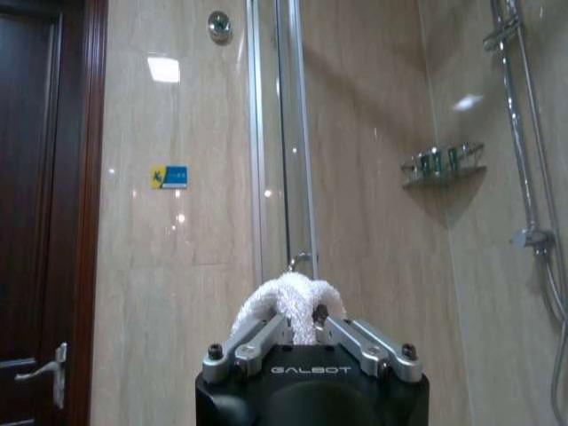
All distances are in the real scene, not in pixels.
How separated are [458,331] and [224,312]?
0.91 meters

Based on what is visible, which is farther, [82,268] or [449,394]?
[449,394]

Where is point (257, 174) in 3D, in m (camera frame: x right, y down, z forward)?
(-0.114, -0.114, 1.049)

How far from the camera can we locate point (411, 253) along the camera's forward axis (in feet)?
3.93

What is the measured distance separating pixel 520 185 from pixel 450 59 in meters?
0.52

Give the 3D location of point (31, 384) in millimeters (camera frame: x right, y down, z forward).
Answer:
(-789, 386, 882)

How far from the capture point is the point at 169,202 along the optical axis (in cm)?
98.3

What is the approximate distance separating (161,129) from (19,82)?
1.707 ft

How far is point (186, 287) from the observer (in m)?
0.95

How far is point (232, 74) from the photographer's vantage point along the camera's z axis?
3.679ft

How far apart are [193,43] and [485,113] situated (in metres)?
1.12

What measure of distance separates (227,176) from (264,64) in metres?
0.35

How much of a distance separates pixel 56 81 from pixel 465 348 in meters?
1.71

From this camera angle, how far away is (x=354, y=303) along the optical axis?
1094mm

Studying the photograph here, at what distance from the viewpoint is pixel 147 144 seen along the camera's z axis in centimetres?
100.0

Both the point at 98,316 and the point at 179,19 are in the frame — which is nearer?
the point at 98,316

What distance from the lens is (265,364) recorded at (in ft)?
0.44

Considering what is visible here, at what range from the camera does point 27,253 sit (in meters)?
0.94

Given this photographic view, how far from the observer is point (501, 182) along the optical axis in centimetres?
102.5

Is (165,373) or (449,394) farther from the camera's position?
(449,394)

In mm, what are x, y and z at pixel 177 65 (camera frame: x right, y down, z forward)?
(-414, -420, 1075)
